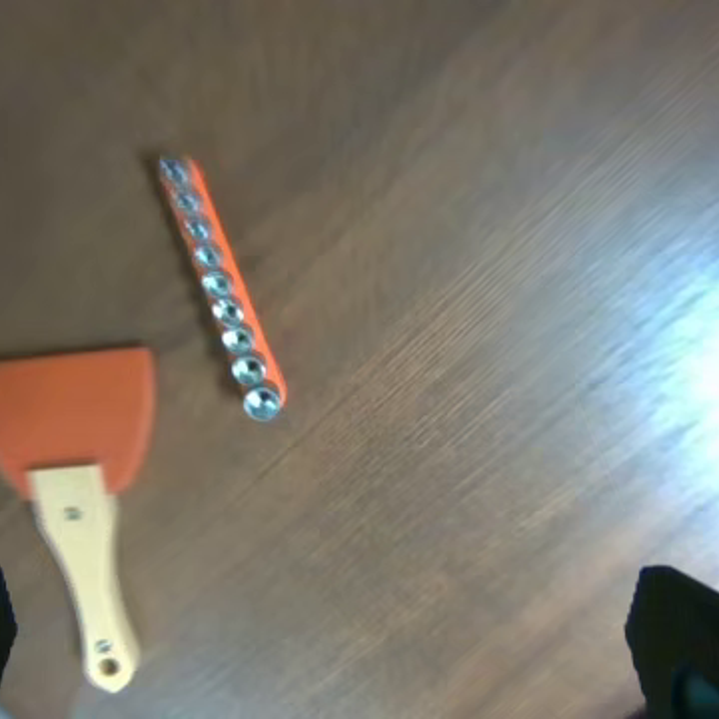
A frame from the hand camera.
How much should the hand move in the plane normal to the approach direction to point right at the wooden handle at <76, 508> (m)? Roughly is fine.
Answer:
Left 0.12 m and down 0.13 m
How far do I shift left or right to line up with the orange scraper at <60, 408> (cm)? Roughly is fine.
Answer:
Left 12 cm
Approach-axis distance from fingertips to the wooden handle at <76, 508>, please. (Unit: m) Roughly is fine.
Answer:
~0.18 m
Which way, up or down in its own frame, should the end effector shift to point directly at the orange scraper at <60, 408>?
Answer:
Down
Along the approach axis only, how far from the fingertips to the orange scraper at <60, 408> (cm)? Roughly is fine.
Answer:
~20 cm
